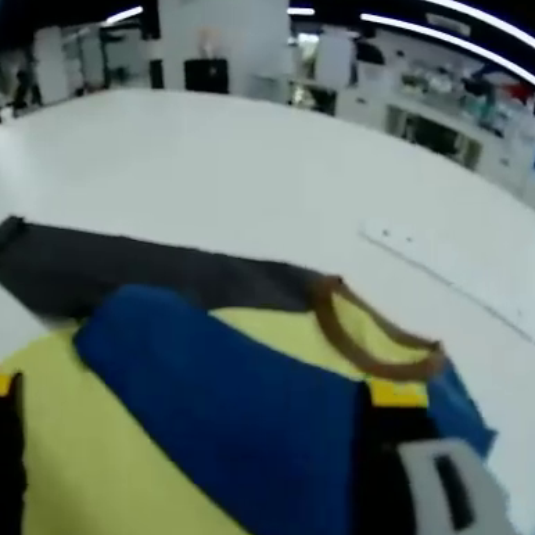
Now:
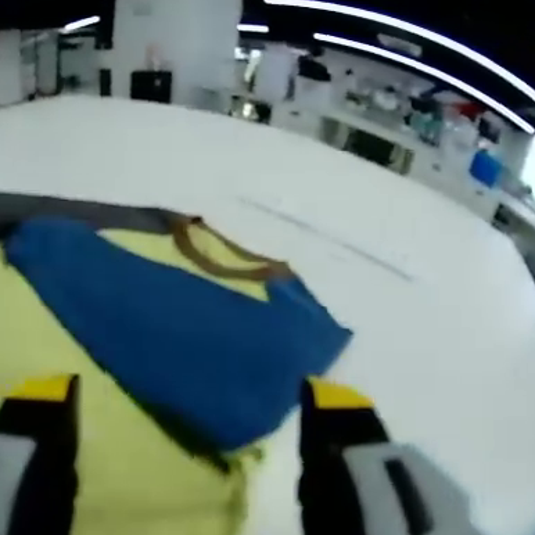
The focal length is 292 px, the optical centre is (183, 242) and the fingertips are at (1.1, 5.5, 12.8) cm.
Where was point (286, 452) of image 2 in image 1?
out of view
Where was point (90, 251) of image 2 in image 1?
[214, 353]
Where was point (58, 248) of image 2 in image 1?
[165, 349]
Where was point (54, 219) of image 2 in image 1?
[150, 292]
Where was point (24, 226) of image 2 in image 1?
[108, 304]
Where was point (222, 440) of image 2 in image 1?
out of view
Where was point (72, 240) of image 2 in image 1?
[182, 331]
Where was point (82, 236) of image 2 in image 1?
[194, 321]
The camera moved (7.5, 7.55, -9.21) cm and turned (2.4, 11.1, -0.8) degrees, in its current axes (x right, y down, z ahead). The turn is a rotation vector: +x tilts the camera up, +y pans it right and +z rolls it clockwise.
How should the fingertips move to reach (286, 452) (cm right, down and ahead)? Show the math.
Match in image 1: out of view, so can't triangulate
Depth: about 14.1 cm
Right of the camera: about 6.5 cm
Down from the camera: about 13.3 cm
From the fingertips = (right, down, depth) - fingertips = (6.5, 13.3, 14.1) - (1.1, 5.5, 12.8) = (5.4, 7.8, 1.3) cm
If I closed now, would that point be between the fingertips? no
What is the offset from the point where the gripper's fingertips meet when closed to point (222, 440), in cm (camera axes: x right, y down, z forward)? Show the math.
Match in image 1: out of view, so can't triangulate
Depth: about 13.6 cm
Right of the camera: about 2.2 cm
Down from the camera: about 11.1 cm
From the fingertips = (right, down, depth) - fingertips = (2.2, 11.1, 13.6) - (1.1, 5.5, 12.8) = (1.1, 5.6, 0.8) cm
If I closed now, would that point be between the fingertips? no
